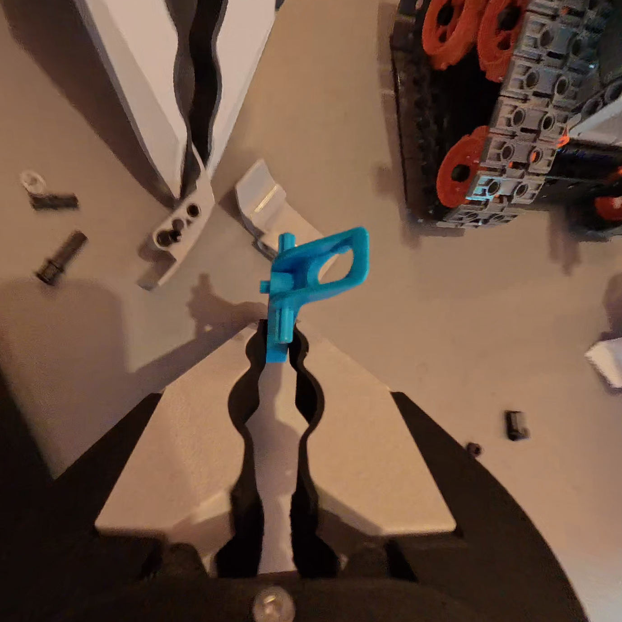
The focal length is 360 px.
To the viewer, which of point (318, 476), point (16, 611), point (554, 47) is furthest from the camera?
point (554, 47)

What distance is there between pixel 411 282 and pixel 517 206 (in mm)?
57

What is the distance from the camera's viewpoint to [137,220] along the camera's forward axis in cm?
15.5

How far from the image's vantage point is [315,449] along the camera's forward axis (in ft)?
0.248

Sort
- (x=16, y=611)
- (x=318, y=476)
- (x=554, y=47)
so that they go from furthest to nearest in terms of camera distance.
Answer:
(x=554, y=47) > (x=318, y=476) > (x=16, y=611)

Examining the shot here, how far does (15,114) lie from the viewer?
0.146 metres

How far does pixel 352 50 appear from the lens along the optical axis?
21.4cm

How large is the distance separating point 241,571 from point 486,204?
194 millimetres

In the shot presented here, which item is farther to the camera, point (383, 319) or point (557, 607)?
point (383, 319)

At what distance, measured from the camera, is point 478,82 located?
0.220 meters

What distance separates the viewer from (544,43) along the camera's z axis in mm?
158

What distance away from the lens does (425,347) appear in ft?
0.648

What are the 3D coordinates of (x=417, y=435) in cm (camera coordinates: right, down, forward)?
(2.4, 2.9, 8.2)

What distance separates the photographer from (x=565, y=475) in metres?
0.218

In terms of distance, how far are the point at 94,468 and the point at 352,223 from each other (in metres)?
0.162

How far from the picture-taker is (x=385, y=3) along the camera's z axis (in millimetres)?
229

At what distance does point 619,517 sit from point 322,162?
0.276 m

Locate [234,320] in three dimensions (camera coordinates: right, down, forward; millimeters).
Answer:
(-35, 6, 162)

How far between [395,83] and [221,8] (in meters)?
0.125

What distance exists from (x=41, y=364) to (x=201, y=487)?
10.7cm

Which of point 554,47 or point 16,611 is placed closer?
point 16,611

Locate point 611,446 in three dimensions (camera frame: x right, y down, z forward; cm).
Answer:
(18.5, 8.7, 23.5)
